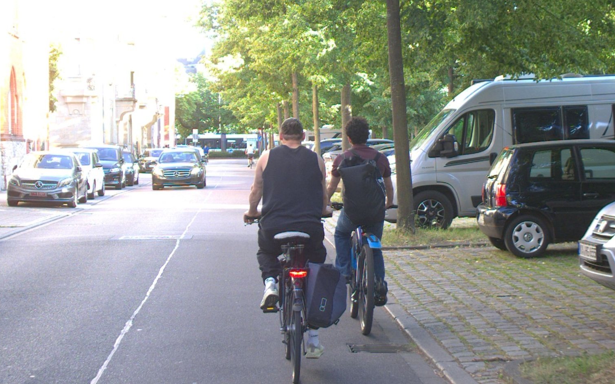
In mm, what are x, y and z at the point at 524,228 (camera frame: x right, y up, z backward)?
(2691, -447, -17434)

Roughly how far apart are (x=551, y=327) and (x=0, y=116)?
35708 millimetres

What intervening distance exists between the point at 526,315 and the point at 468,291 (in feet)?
6.45

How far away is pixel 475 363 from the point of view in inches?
392

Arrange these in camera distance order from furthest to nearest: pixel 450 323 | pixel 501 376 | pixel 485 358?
1. pixel 450 323
2. pixel 485 358
3. pixel 501 376

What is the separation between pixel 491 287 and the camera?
48.0 feet

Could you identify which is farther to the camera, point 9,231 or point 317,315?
point 9,231

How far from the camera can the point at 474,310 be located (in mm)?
12923

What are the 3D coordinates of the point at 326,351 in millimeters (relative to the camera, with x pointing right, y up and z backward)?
(124, -1046, -9283)

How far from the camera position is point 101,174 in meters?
41.5

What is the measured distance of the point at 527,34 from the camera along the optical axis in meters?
19.7

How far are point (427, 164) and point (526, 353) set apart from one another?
40.0 ft

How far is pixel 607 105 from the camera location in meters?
22.4

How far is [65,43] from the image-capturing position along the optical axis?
213 feet

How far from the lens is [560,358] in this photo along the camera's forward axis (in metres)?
9.39

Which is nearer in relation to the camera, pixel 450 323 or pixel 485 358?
pixel 485 358

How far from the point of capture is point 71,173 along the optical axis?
36.3 meters

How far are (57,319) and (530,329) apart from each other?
13.9ft

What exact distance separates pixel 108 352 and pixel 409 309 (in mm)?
3646

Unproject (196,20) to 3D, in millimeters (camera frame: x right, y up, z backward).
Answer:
(-4662, 7181, -58829)

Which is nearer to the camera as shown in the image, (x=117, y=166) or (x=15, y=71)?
(x=15, y=71)

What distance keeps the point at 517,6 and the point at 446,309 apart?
798 cm

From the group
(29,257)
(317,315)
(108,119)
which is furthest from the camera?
(108,119)
